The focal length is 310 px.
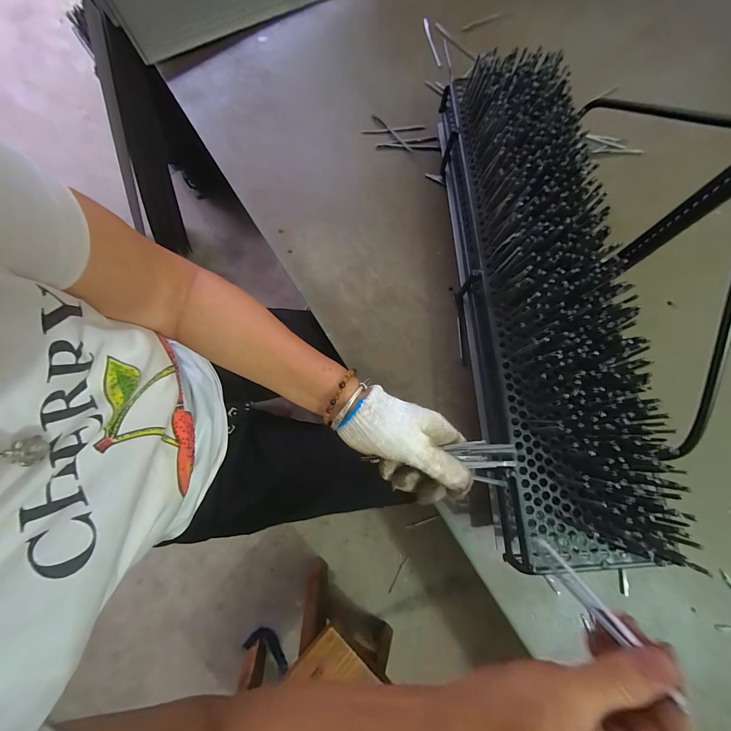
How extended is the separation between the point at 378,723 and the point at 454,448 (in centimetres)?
20.0

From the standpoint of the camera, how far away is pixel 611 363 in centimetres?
28.8

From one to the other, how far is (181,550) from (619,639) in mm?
1040

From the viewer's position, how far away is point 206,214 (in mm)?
1113

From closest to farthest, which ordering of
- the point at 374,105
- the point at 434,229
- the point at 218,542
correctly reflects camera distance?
the point at 434,229
the point at 374,105
the point at 218,542

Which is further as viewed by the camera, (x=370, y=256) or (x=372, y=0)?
(x=372, y=0)

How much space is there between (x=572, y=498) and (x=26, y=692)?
39.3 cm

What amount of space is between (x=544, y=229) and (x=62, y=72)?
6.565 feet

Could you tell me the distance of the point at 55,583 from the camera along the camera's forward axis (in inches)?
6.90

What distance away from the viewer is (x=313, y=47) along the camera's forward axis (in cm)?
54.4

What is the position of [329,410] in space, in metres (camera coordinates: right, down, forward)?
(-0.032, 0.041, 0.282)

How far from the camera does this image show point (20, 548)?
6.94 inches

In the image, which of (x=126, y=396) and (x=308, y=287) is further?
(x=308, y=287)

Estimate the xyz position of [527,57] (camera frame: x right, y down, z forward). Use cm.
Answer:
(20.2, -38.4, 39.2)

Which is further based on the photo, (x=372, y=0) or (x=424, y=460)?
(x=372, y=0)

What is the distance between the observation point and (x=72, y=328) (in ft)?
0.686

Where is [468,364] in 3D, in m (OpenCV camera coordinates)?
(0.139, 0.000, 0.423)

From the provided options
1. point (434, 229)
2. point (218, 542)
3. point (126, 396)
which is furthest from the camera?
point (218, 542)

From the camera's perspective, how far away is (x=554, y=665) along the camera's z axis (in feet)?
0.636

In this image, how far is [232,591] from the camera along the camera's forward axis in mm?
831

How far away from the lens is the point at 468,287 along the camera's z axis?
15.62 inches

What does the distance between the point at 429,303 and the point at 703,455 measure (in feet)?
1.361

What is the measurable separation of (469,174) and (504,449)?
0.345m
